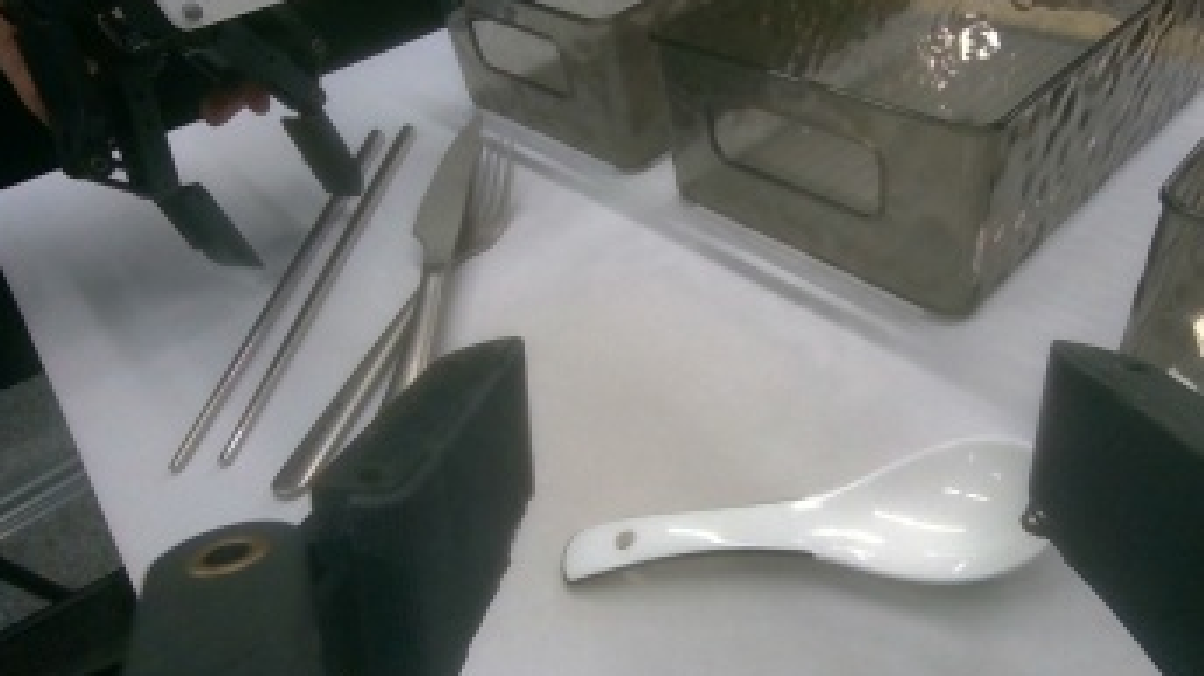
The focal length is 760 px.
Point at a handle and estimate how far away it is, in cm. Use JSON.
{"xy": [635, 541], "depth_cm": 21.3}
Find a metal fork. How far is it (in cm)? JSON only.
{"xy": [488, 208], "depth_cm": 36.1}
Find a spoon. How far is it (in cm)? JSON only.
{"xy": [918, 523], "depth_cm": 21.5}
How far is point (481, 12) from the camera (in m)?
0.385
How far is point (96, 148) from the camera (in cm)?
27.8
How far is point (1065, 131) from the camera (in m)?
0.264
